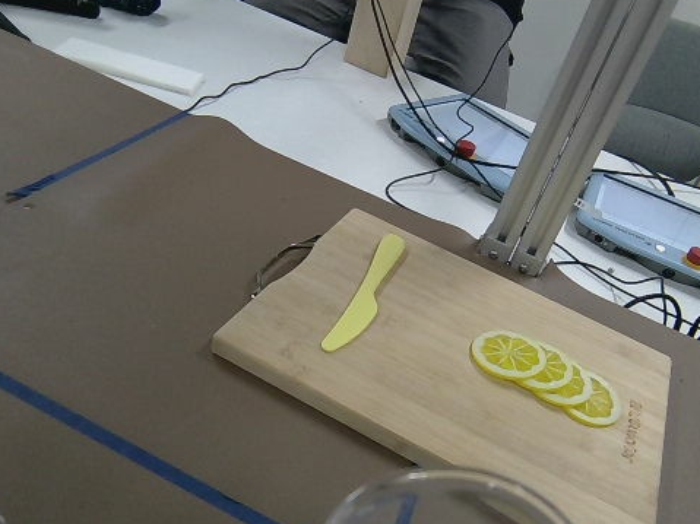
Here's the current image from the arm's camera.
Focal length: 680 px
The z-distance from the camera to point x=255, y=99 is 1.093 m.
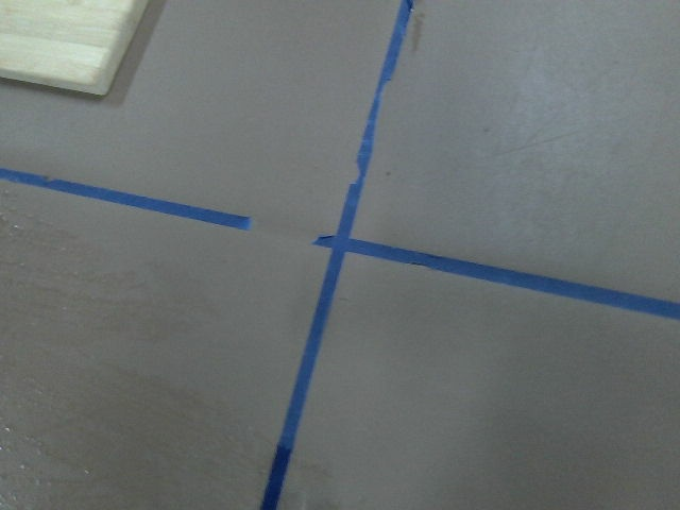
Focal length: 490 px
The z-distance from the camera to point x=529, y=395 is 0.296 m.
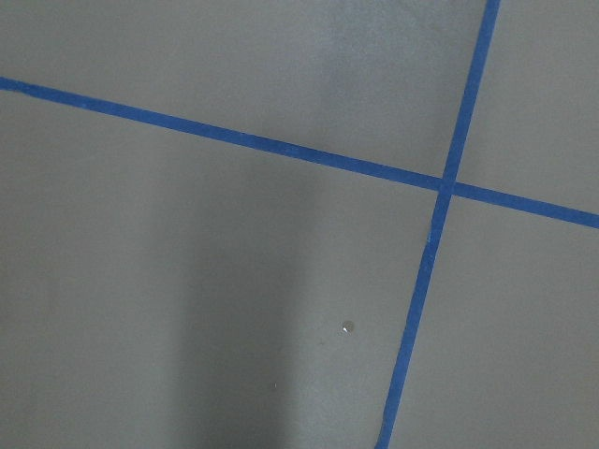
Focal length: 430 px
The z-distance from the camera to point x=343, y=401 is 0.335 m.
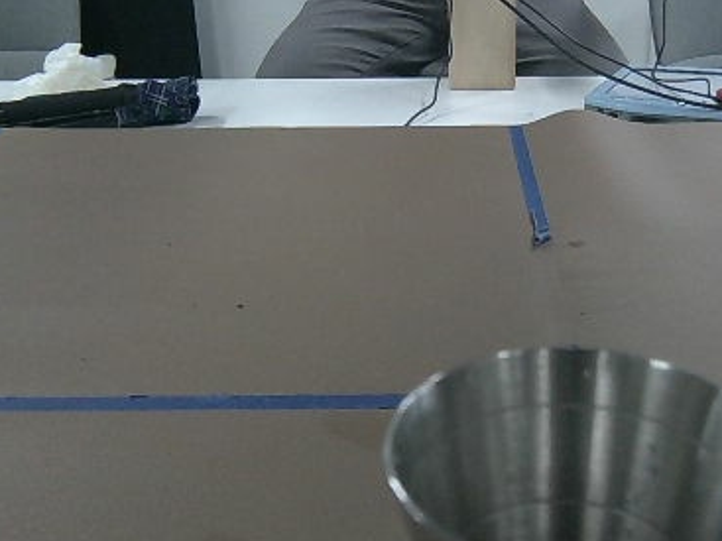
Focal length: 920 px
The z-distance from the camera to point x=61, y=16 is 2.335 m.
